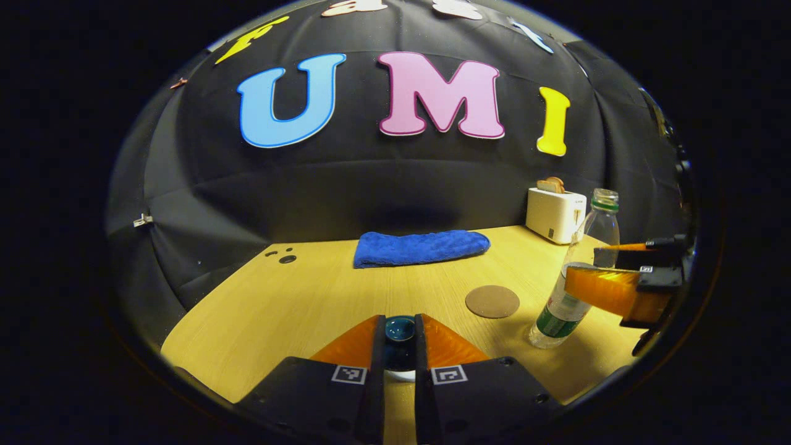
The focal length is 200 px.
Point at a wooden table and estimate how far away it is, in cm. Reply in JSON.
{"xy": [296, 303], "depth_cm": 31.4}
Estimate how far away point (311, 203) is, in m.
0.538
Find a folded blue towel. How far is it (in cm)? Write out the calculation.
Position in the image: (421, 247)
Opposite edges: (355, 250), (491, 243)
Apparent span = sqrt((491 - 355)^2 + (250 - 243)^2) = 136 px
Actual span: about 35.0 cm
Distance = focal length * actual span / apparent span = 200 * 35.0 / 136 = 51.5 cm
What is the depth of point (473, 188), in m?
0.559
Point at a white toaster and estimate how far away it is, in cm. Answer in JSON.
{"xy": [554, 215], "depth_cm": 44.0}
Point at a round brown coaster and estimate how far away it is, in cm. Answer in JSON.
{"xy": [492, 301], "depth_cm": 27.7}
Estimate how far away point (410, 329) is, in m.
0.119
